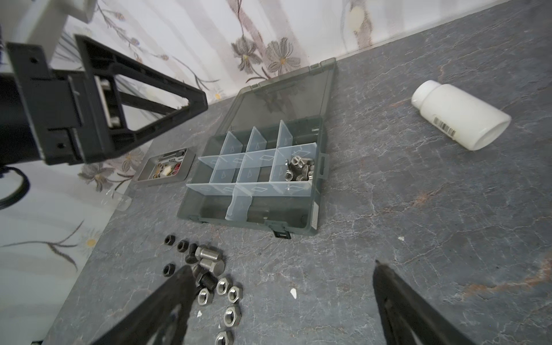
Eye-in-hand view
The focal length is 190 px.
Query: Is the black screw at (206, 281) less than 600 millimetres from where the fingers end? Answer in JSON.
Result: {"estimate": true}
